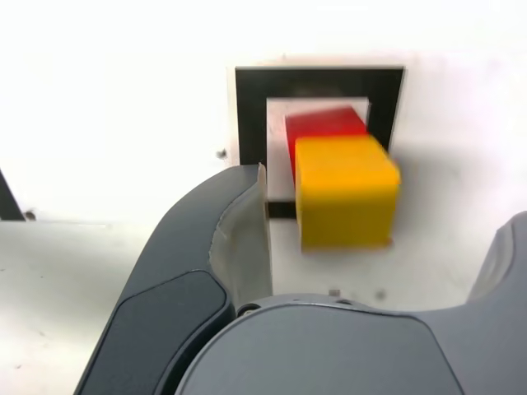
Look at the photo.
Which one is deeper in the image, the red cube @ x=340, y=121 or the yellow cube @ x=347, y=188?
red cube
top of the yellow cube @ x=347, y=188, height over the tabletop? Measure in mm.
81
